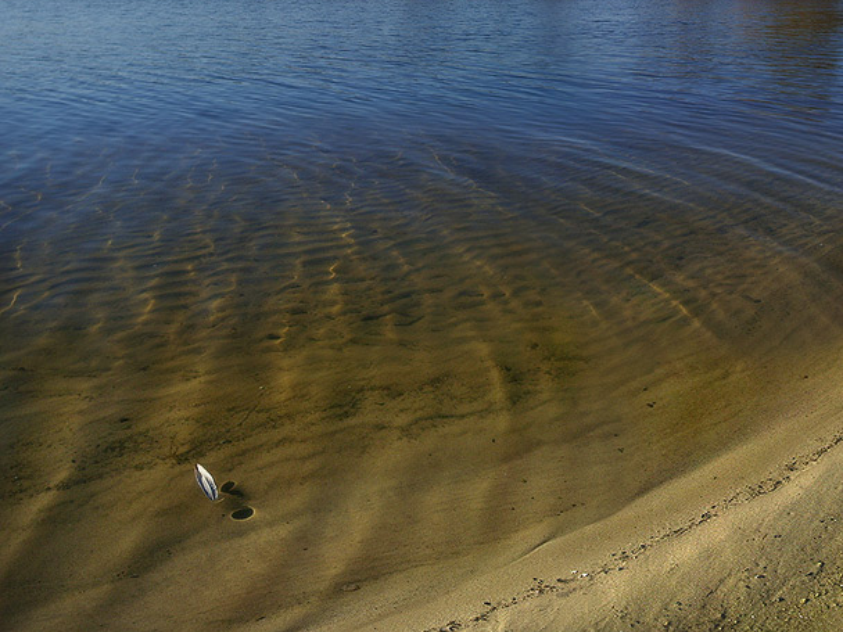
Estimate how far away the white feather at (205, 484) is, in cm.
313.1
